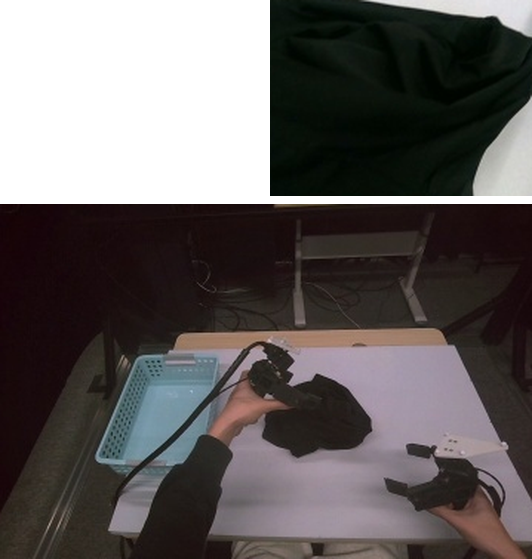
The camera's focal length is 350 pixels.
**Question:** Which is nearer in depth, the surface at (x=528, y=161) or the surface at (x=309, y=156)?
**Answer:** the surface at (x=309, y=156)

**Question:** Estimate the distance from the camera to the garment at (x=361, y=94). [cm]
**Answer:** approximately 23.6 cm

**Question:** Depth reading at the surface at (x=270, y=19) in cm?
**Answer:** approximately 26.4 cm

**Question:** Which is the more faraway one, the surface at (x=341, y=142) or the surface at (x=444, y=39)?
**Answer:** the surface at (x=444, y=39)

